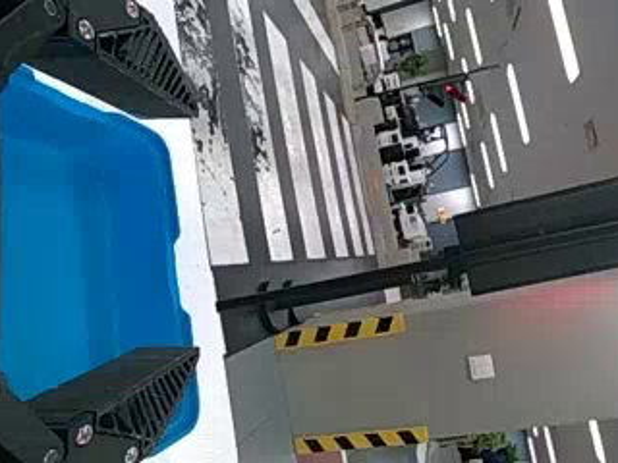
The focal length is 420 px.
- Do you think point (192, 435) or point (441, 355) is closer to the camera?
= point (192, 435)
- Do you think point (464, 355) or point (393, 112) is closer to the camera?
= point (464, 355)
- Do you think point (437, 89) or point (255, 419) is closer to the camera?
= point (255, 419)
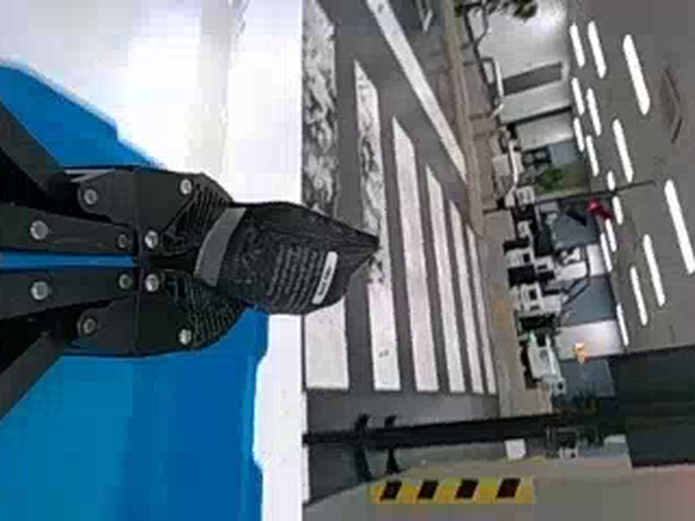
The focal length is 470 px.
- Do you think point (337, 126) or point (494, 424) is closer to the camera?
= point (494, 424)
- Do you think point (517, 402) or point (220, 367) is closer to the camera?
= point (220, 367)
- Do you think point (656, 489) or point (415, 48) is closer to the camera?
= point (656, 489)
